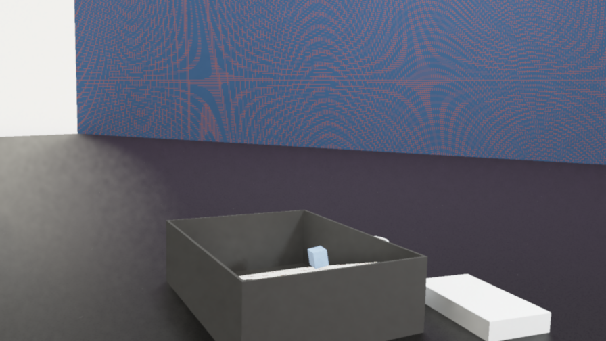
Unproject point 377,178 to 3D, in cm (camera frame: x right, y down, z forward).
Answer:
(36.7, 4.2, 265.1)

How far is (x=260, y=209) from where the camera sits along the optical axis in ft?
5.890

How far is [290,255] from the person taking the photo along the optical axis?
45.74 inches

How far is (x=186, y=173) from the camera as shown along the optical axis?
268.3 centimetres

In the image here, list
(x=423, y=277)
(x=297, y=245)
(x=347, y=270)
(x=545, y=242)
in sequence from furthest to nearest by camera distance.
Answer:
1. (x=545, y=242)
2. (x=297, y=245)
3. (x=423, y=277)
4. (x=347, y=270)

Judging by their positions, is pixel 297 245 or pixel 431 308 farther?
pixel 297 245

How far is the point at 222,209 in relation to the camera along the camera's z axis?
70.07 inches

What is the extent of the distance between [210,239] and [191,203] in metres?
0.816

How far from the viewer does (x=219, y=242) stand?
3.553 feet

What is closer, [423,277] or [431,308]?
[423,277]

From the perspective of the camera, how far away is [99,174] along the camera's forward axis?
257.9 cm

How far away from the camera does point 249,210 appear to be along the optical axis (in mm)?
1768

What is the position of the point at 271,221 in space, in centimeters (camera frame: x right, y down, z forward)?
(-6.6, 10.7, 113.2)

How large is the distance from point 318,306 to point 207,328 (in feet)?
0.634

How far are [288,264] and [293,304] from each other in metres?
0.444

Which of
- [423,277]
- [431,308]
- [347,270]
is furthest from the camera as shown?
[431,308]

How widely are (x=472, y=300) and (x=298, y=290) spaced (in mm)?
330

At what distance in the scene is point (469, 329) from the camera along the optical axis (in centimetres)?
84.2

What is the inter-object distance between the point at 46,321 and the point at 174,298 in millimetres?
208

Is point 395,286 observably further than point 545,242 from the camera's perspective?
No

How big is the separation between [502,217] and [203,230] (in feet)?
3.587

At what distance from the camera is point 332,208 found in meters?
1.838

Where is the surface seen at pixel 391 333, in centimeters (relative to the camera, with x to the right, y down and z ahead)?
(13.1, 24.3, 80.3)
